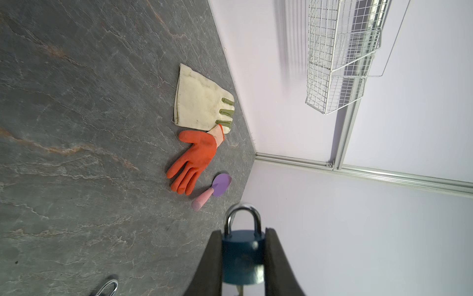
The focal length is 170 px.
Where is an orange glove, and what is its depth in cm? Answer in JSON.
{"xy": [197, 156], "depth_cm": 42.6}
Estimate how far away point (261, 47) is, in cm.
51.4
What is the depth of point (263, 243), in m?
0.085
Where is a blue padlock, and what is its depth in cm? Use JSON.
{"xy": [242, 243], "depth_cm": 8.4}
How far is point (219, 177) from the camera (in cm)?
56.0
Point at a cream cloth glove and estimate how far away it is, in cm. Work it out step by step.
Pixel: (204, 108)
Opposite edges: (200, 129), (208, 79)
Span in the image = √((208 - 200)² + (129 - 79)²) = 51 px
Real span ≈ 12.9 cm
Depth = focal length · real span / span in the image = 170 · 12.9 / 51 = 43.0 cm
